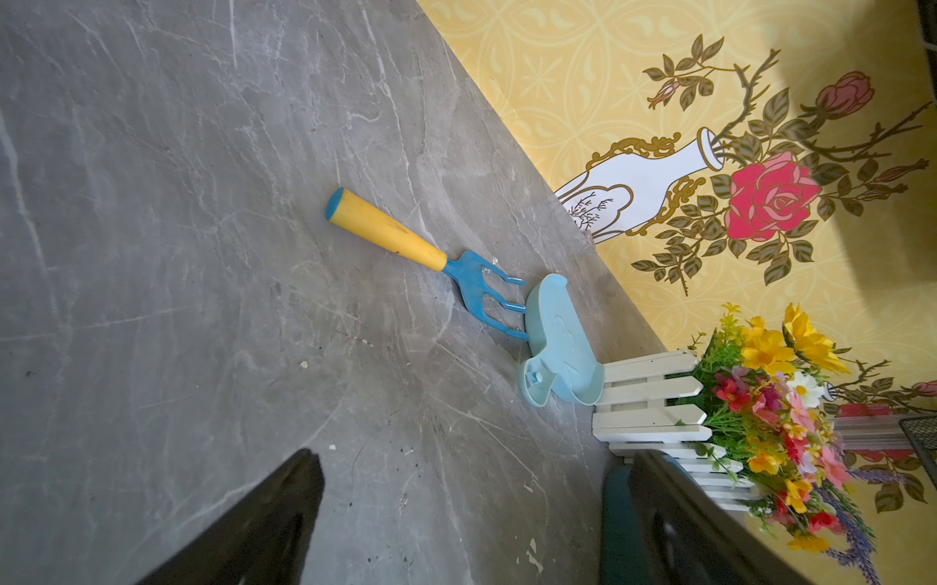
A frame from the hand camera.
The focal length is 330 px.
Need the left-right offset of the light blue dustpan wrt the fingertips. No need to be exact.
The horizontal offset in the image from the tool tip to the light blue dustpan is 10 centimetres to the right.
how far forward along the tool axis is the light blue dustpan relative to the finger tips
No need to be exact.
Along where the gripper points, the separation between its tips and the light blue dustpan is 25 centimetres.
